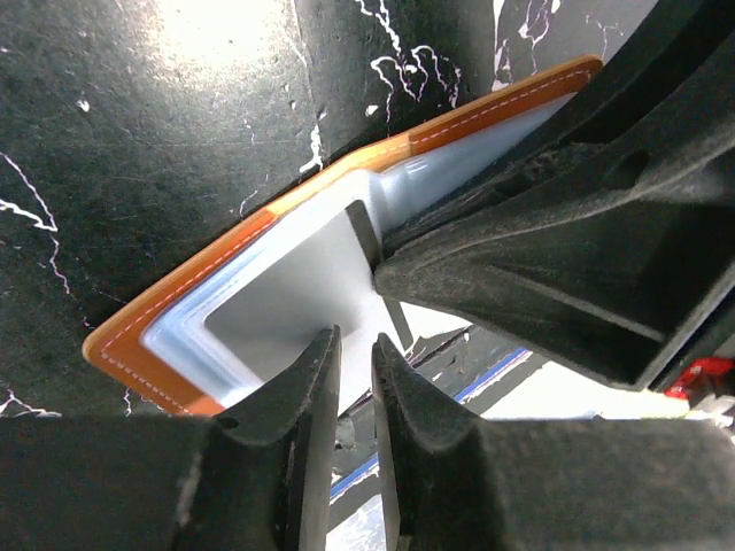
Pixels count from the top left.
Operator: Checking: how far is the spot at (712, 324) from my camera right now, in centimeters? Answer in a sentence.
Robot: The spot at (712, 324) has a depth from the camera of 9.9 cm.
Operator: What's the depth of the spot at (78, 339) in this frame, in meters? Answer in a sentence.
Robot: Measured from the camera, the spot at (78, 339) is 0.109 m away.
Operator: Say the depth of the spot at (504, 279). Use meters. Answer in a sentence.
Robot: Along the camera's viewing axis, the spot at (504, 279) is 0.124 m out.
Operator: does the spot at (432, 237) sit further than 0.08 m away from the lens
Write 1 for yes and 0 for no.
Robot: 1
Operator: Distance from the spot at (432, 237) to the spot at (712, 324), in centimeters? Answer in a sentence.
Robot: The segment joining the spot at (712, 324) and the spot at (432, 237) has a length of 6.7 cm.
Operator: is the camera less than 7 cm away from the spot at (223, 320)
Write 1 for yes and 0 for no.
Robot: 0
